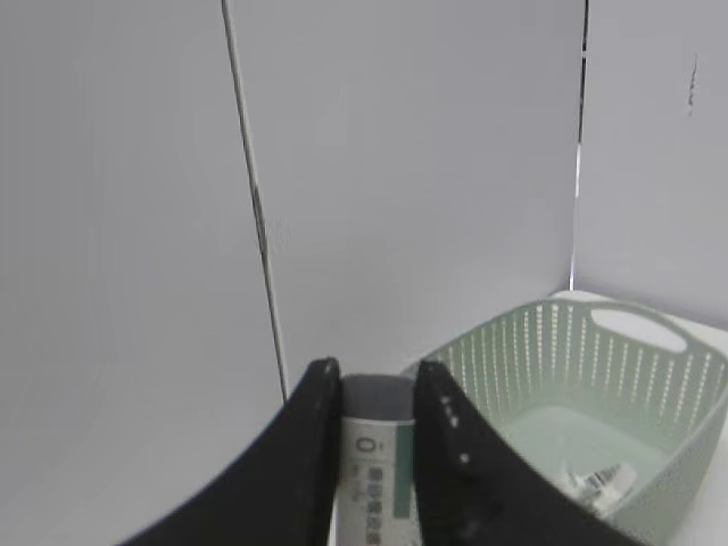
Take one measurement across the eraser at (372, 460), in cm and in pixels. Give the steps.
Physical size: about 1.3 cm
Endpoints: (341, 460), (411, 460)
Size in the image = 411 - 341 = 70 px
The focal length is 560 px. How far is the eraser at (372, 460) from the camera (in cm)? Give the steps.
Depth = focal length * physical size / size in the image = 560 * 1.3 / 70 = 10.4 cm
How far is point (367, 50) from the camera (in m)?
0.37
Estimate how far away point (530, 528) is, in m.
0.06
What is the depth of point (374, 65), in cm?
37.5
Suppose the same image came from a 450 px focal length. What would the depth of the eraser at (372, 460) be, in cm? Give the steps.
Depth = focal length * physical size / size in the image = 450 * 1.3 / 70 = 8.4 cm
